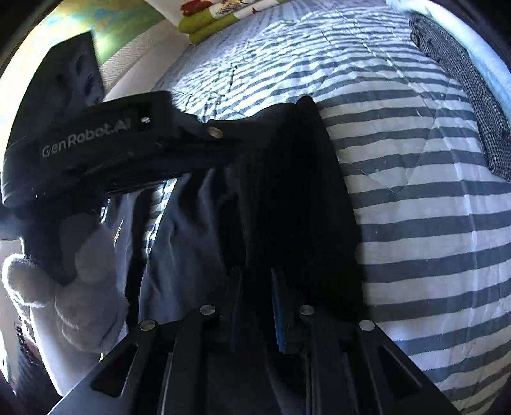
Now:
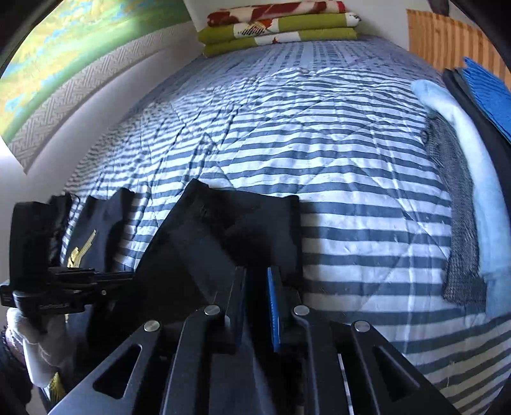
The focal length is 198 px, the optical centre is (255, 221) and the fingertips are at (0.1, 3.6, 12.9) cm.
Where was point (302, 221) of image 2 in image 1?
[320, 116]
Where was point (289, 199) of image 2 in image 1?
[303, 101]
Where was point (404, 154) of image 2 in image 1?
[401, 54]
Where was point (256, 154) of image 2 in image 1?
[262, 86]
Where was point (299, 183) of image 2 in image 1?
[308, 92]
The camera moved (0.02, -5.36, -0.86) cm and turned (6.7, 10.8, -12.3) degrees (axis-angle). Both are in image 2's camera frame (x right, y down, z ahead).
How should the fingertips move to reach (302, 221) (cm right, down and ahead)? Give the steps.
In image 1: (320, 116)
Lens distortion: too large to triangulate
Depth ≈ 15.2 cm
Right of the camera = (x - centre x) · depth / focal length = (302 - 255) · 15.2 / 198 = 3.6 cm
Down from the camera = (y - centre y) · depth / focal length = (221 - 221) · 15.2 / 198 = 0.0 cm
From the fingertips = (right, down, depth) - fingertips = (3.6, 0.0, 15.2) - (0.1, 3.6, 12.9) = (3.5, -3.6, 2.3) cm
Would the fingertips close on that exact spot? no
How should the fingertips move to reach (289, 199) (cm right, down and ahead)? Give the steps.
In image 1: (303, 101)
Lens distortion: too large to triangulate
Depth ≈ 15.7 cm
Right of the camera = (x - centre x) · depth / focal length = (289 - 255) · 15.7 / 198 = 2.7 cm
Down from the camera = (y - centre y) · depth / focal length = (199 - 221) · 15.7 / 198 = -1.7 cm
From the fingertips = (right, down, depth) - fingertips = (2.7, -1.7, 15.7) - (0.1, 3.6, 12.9) = (2.6, -5.3, 2.8) cm
Would the fingertips close on that exact spot? no
